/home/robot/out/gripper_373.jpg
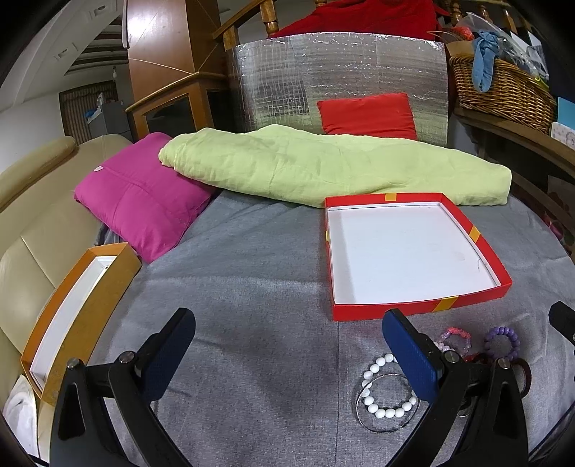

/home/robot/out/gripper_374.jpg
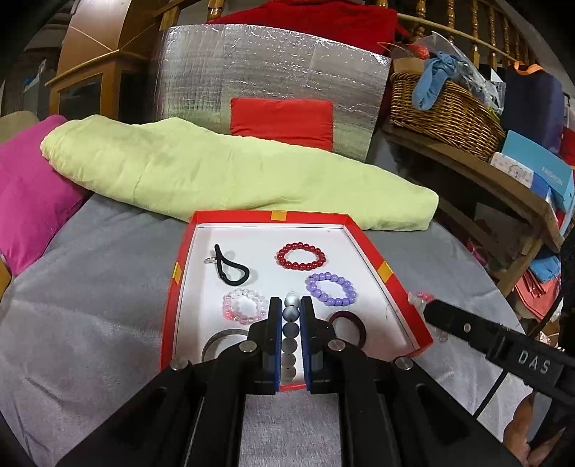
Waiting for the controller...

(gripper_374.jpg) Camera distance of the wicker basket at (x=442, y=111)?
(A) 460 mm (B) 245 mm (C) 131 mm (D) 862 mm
A

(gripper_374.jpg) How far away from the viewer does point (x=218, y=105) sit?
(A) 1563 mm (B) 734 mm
B

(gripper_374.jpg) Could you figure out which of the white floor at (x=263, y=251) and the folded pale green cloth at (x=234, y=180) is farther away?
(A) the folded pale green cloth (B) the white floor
A

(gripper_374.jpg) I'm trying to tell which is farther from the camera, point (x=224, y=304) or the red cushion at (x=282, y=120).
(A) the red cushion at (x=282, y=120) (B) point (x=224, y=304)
A

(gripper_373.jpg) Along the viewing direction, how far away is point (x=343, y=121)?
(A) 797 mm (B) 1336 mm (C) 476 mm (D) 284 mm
A

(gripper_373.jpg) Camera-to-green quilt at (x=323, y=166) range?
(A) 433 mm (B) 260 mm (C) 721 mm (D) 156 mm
A

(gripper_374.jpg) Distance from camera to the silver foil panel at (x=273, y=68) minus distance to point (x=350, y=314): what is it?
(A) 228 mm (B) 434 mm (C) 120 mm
B

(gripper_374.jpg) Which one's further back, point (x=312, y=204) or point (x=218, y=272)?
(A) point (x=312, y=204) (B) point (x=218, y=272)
A

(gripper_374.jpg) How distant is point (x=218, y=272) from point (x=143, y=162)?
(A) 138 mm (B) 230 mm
B

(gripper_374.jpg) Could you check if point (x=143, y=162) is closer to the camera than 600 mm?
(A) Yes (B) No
A

